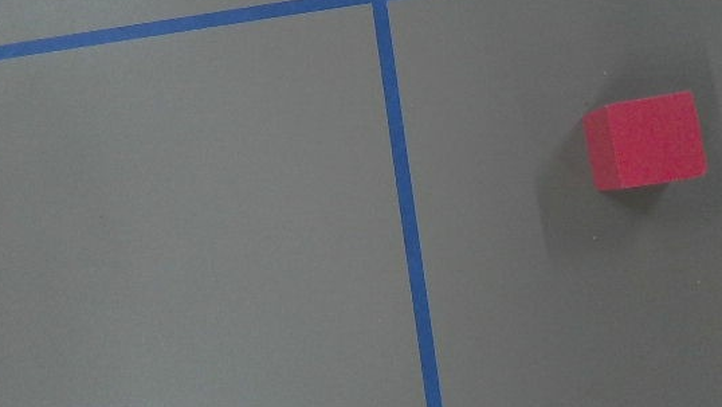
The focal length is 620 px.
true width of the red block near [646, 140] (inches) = 2.7
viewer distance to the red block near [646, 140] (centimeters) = 35.3
